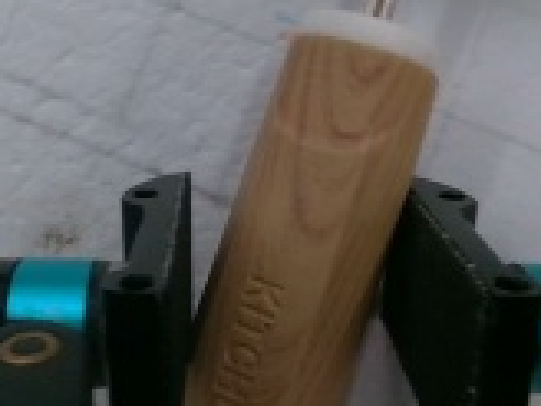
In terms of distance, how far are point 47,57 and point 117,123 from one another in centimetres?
1.6

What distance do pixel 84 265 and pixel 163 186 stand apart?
0.066 feet

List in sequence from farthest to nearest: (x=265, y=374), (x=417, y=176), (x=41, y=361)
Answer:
(x=417, y=176)
(x=265, y=374)
(x=41, y=361)

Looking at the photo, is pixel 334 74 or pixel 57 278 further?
pixel 334 74

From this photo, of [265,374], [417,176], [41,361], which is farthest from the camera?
[417,176]

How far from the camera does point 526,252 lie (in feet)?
0.37

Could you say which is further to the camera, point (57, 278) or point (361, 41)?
point (361, 41)

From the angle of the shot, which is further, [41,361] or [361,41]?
[361,41]

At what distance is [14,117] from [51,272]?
0.05m

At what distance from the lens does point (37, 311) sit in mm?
74

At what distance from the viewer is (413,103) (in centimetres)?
9.4

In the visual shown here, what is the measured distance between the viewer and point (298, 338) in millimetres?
87

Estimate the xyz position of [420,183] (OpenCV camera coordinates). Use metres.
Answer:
(0.020, -0.003, 0.097)

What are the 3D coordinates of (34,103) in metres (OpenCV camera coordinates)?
(-0.039, -0.016, 0.115)

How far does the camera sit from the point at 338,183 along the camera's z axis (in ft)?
0.29

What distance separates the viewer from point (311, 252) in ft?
0.29

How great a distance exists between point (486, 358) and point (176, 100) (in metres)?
0.07

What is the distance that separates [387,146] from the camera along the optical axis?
9.0 cm

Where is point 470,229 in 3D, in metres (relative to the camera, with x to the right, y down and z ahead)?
(0.022, 0.003, 0.082)

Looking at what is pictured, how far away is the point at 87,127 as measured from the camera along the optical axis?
0.12m

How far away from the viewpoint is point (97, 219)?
0.11 metres

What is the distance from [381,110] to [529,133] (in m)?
0.03
